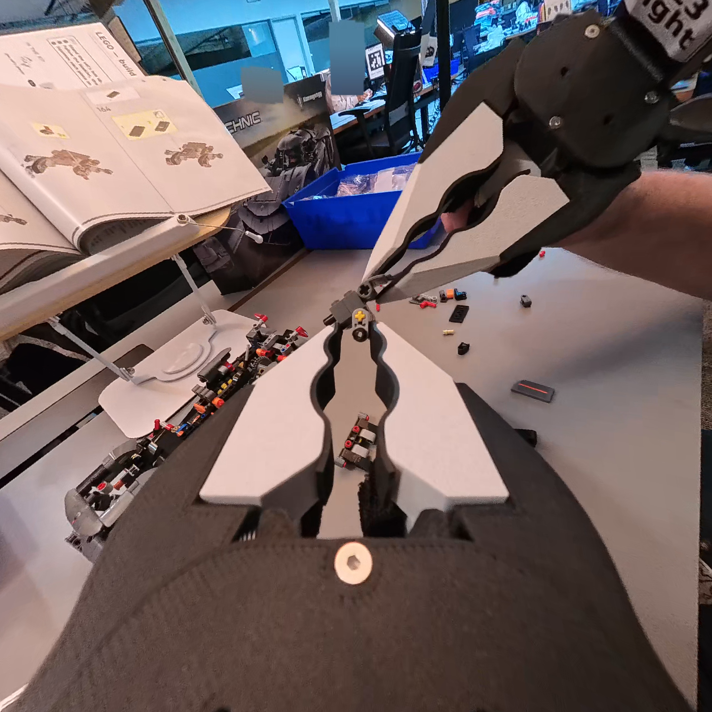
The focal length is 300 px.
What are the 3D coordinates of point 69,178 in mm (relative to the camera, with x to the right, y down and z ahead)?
(-282, -174, 294)

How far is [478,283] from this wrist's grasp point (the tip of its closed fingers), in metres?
0.324

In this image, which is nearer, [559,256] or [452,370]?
[452,370]

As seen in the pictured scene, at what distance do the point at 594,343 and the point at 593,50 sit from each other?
0.243 m

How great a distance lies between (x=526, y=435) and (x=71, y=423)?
0.559 meters

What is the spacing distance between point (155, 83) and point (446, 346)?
503 mm

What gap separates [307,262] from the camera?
60.3 cm

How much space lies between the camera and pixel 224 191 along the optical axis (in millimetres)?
381

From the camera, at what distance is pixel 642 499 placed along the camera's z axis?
0.201 m

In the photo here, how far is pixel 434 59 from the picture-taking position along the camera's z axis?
2798 mm

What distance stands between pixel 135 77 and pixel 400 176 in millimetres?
436

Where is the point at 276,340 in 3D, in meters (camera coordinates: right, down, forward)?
(-0.103, -0.020, 0.388)

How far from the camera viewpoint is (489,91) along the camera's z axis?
144mm

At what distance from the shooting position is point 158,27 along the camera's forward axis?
4.817 meters

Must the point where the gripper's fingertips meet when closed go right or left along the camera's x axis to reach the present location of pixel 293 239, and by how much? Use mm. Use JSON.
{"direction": "left", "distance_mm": 133}

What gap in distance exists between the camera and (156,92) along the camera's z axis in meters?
0.384

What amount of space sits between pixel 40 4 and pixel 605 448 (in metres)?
8.382

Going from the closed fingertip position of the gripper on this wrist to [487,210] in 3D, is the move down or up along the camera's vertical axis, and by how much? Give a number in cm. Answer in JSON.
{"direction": "up", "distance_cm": 5.6}

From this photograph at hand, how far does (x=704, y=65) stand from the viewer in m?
1.052

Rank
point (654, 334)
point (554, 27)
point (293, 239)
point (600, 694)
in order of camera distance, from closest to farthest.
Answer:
point (600, 694)
point (554, 27)
point (654, 334)
point (293, 239)

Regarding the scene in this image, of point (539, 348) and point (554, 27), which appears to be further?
point (539, 348)

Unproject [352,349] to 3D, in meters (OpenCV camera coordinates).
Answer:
(-0.005, -0.009, 0.382)

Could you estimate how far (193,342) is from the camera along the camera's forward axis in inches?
18.78

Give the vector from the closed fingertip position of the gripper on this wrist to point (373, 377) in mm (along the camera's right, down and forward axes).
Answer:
(20, 40, 186)

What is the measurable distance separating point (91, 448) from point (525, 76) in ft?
1.723

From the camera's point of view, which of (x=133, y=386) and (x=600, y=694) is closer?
(x=600, y=694)

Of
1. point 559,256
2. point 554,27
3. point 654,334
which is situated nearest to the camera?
point 554,27
